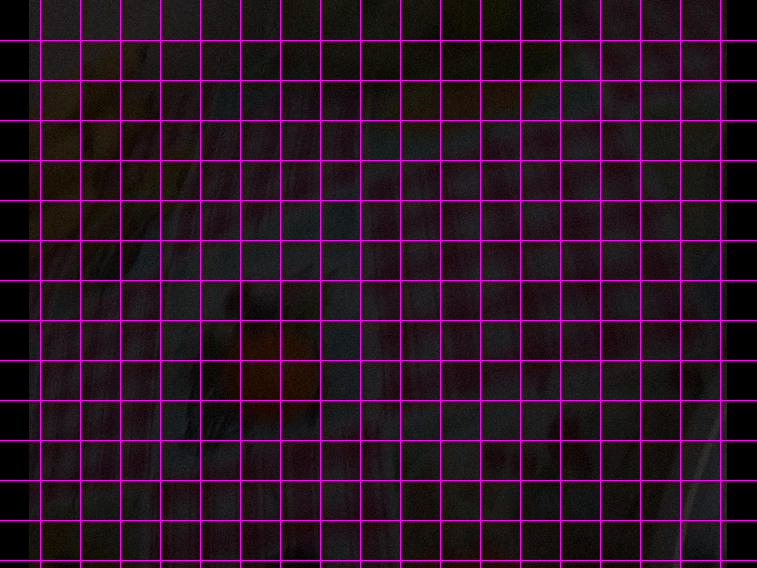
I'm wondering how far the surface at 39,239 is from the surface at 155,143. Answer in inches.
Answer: 4.6
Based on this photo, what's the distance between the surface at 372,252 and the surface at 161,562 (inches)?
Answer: 6.6
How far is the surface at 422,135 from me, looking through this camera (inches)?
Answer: 11.5
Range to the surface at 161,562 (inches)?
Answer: 9.0
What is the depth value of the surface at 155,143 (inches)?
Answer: 17.2
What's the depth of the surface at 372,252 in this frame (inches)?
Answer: 10.5
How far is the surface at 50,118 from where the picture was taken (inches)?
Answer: 15.3
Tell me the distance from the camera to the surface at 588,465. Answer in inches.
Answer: 7.0
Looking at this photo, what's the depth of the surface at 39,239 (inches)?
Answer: 16.4
